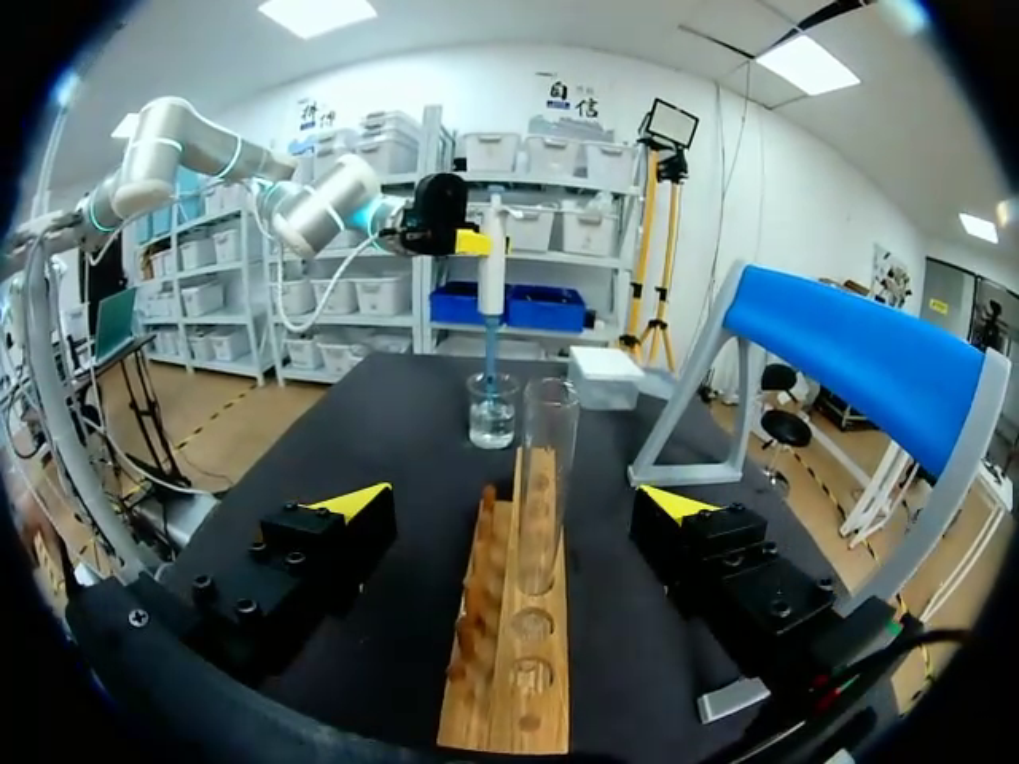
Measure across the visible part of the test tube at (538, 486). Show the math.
True size ≈ 1.9 cm
Opposite edges: (522, 486), (568, 488)
Size in the image = √((568 - 522)² + (488 - 486)²) = 46 px
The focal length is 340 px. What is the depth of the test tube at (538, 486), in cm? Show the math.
Distance from the camera = focal length · true size / size in the image = 340 · 1.9 / 46 = 14.0 cm
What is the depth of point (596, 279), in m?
2.261
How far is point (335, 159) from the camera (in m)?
1.496
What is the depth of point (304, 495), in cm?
30.3
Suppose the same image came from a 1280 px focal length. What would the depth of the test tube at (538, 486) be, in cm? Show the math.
Distance from the camera = focal length · true size / size in the image = 1280 · 1.9 / 46 = 52.9 cm
